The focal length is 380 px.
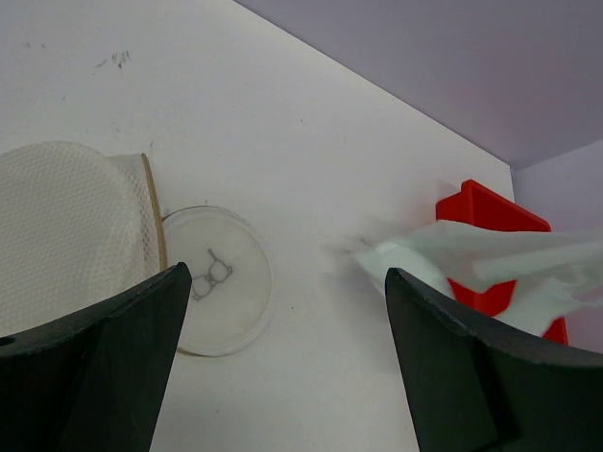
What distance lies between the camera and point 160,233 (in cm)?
34.7

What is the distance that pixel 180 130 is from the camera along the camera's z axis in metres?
0.439

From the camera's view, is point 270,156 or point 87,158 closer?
point 87,158

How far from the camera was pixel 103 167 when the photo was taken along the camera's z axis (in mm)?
288

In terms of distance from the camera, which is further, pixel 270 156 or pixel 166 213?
pixel 270 156

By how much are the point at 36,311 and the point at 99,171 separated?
4.28 inches

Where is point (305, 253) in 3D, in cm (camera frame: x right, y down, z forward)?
(0.6, 3.7, 49.7)

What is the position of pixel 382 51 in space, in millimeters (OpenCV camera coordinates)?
(132, -284, 611)

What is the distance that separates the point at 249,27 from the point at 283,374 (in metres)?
0.476

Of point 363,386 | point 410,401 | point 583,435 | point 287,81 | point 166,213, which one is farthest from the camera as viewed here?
point 287,81

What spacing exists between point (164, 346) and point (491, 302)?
0.714 metres

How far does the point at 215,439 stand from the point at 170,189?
26.5cm

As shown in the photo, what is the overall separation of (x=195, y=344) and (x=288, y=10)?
47.7 cm

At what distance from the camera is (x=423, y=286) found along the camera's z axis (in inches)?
4.74

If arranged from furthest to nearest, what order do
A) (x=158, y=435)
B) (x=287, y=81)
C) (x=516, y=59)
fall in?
(x=516, y=59) → (x=287, y=81) → (x=158, y=435)

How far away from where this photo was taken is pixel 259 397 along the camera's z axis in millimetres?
412

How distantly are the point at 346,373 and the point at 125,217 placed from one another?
0.345m

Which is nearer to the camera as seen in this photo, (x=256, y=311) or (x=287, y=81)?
(x=256, y=311)

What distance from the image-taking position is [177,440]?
35.6 centimetres

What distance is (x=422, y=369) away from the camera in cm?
10.6

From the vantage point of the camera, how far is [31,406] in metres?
0.064

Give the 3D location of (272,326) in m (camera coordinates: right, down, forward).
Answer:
(-0.035, 0.119, 0.443)

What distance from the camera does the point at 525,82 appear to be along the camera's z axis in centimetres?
65.3
